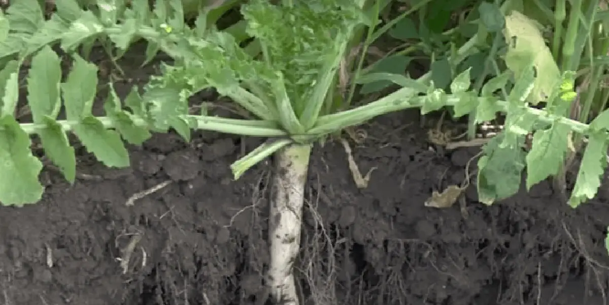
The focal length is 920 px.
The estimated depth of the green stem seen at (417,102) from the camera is 79.4 cm.
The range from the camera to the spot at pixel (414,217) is 92.6 cm.
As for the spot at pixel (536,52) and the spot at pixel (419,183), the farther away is the spot at pixel (419,183).
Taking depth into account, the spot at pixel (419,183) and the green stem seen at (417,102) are 15.2 cm apart.
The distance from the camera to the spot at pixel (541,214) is 91.6 cm.
